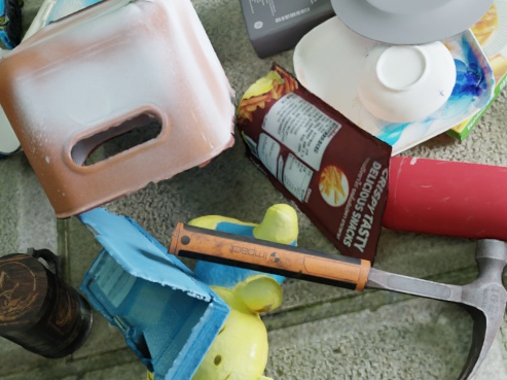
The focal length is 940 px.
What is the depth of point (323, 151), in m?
0.91
